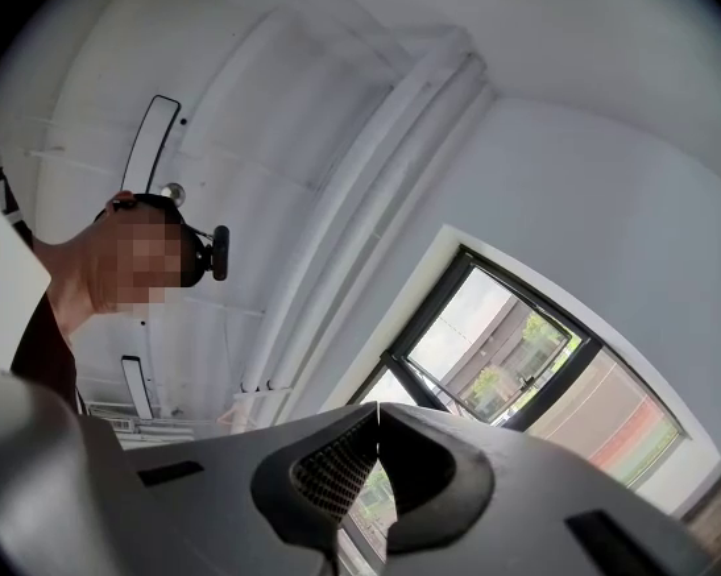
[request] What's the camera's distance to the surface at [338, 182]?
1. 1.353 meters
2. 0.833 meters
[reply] 2
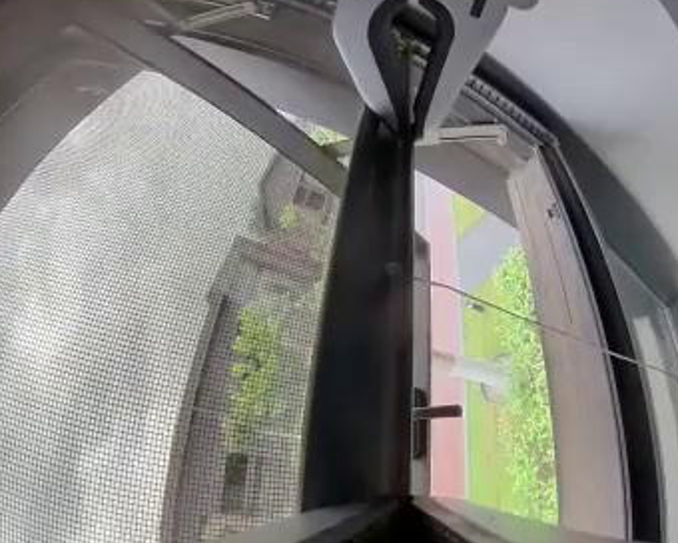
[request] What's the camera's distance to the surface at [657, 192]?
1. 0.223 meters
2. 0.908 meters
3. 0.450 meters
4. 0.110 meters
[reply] 3
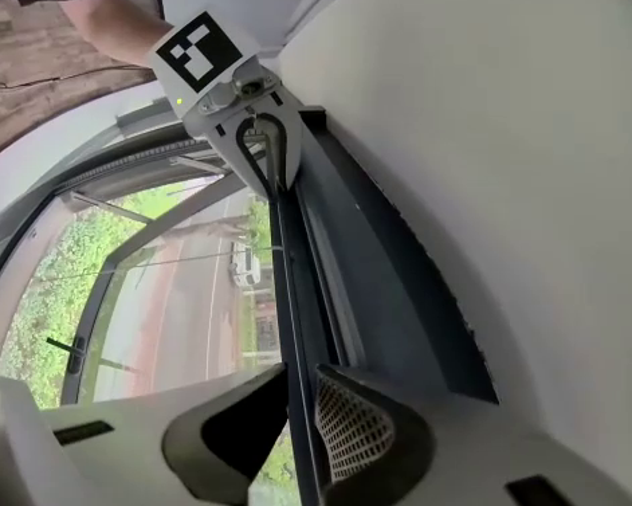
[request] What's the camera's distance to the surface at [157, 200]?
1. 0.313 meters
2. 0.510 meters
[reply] 2
